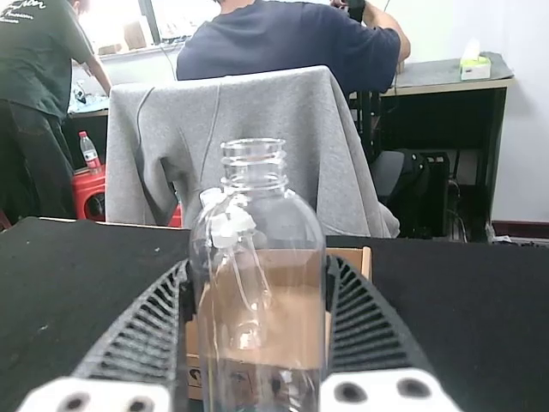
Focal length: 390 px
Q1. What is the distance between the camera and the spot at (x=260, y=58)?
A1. Around 68.3 cm.

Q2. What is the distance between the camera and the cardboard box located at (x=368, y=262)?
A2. Around 33.8 cm.

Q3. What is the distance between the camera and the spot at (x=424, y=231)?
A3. Around 127.8 cm.

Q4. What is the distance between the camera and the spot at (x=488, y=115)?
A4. Around 123.0 cm.

